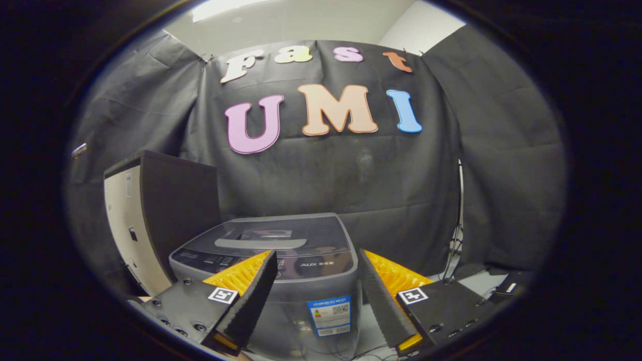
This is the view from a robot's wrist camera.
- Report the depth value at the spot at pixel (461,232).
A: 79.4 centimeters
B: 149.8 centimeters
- A
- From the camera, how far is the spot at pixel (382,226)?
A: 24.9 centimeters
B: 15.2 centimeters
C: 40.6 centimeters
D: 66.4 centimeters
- D
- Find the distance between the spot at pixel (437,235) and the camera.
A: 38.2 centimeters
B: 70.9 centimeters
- B
